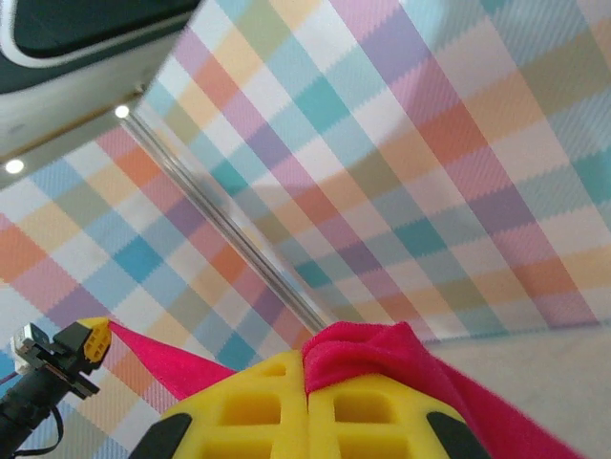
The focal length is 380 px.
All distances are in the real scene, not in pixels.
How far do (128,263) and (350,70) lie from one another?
64.2 centimetres

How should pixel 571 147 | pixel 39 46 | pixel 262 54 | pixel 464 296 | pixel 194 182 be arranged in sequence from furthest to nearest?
pixel 39 46 → pixel 194 182 → pixel 464 296 → pixel 262 54 → pixel 571 147

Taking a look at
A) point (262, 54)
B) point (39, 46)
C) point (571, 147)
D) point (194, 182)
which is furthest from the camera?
point (39, 46)

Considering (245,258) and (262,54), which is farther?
(245,258)

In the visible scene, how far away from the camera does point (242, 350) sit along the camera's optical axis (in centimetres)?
99.8

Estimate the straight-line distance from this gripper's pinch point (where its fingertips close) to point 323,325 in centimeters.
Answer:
111.3

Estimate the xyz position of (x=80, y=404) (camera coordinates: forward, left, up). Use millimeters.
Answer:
(724, 430, -339)

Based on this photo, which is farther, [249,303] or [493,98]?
[249,303]

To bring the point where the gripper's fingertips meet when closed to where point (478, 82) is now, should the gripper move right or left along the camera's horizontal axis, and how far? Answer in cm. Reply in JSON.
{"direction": "right", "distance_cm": 27.5}

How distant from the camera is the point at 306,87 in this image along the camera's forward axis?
2.343ft

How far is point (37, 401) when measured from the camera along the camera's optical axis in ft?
1.508

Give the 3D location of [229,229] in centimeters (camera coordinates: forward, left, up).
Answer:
(106.2, 20.2, 0.5)

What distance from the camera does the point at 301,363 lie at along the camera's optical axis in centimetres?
8.2

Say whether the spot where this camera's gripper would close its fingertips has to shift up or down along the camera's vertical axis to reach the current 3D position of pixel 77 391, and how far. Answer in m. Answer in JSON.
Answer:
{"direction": "down", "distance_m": 0.180}

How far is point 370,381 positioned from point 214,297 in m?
0.959

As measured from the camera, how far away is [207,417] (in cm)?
6.2

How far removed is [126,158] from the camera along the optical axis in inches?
37.11

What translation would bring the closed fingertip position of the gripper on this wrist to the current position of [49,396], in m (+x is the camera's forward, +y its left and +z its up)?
(0.376, 0.320, -0.174)

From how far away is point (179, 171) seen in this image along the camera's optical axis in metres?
1.008

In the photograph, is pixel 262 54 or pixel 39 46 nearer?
pixel 262 54

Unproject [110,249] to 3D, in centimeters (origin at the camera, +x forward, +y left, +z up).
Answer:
(85.3, 43.6, -4.2)

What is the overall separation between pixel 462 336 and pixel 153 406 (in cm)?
74.5

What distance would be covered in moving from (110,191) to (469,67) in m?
0.799

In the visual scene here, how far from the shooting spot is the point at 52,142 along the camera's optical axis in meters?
3.149

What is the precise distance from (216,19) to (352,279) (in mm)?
673

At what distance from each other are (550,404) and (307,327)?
0.663m

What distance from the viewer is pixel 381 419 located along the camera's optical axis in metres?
0.071
